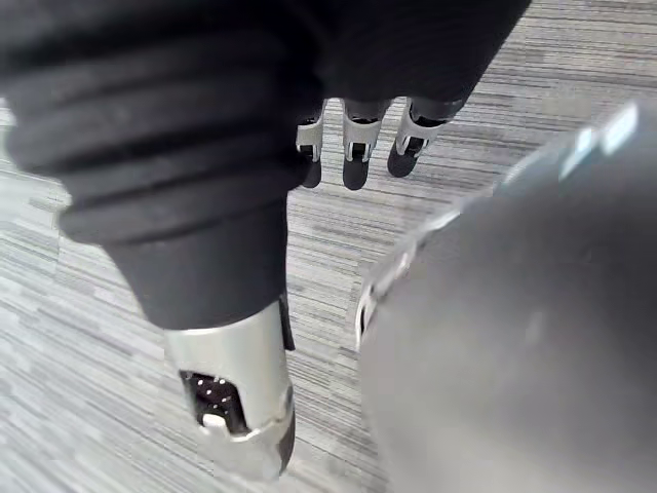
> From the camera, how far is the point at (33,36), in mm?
About 34 mm.
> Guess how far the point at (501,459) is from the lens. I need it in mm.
About 109 mm.
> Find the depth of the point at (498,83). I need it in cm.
About 57.4 cm.
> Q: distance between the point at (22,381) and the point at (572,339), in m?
About 1.468 m.
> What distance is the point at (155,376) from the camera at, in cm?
About 83.1 cm.
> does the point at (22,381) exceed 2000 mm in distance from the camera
No.
